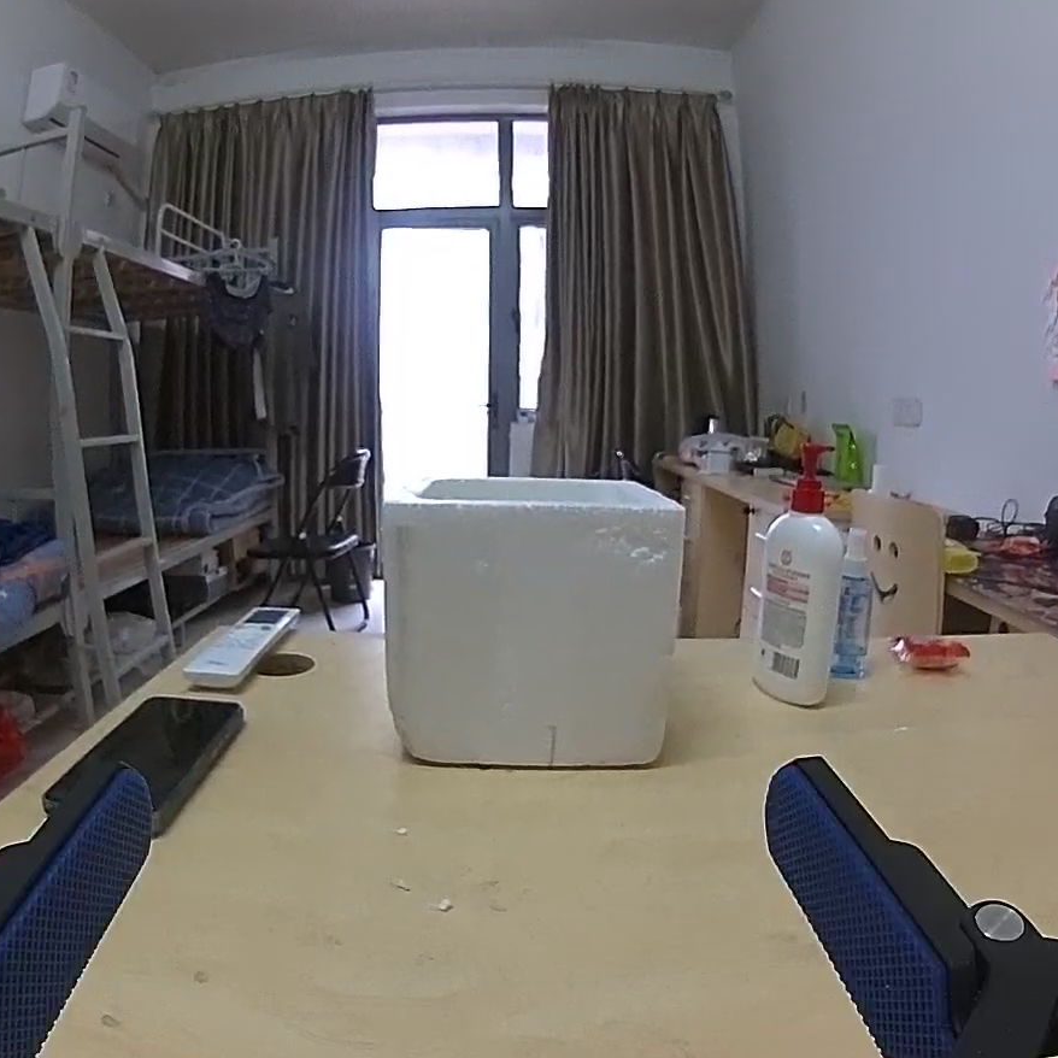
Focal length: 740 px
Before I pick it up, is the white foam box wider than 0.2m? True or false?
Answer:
False.
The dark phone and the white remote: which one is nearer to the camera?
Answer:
dark phone
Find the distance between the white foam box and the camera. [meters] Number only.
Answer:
0.408
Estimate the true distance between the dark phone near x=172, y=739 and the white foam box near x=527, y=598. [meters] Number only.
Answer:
0.232
